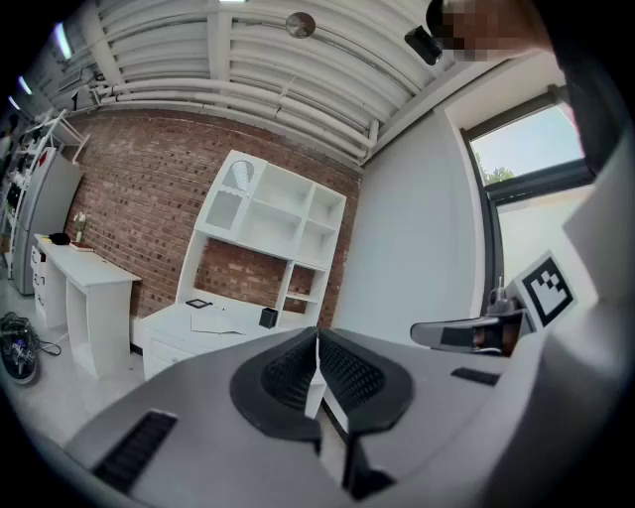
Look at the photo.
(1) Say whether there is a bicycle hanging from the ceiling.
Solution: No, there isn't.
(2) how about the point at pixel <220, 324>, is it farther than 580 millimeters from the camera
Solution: yes
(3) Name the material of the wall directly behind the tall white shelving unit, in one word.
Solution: Brick
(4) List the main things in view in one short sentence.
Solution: A black-tipped gripper, a white desk with shelves, a white cabinet, a window, ceiling pipes and a black-and-white square marker are in view.
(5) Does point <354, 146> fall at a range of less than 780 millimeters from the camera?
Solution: no
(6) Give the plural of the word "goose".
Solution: It's "geese".
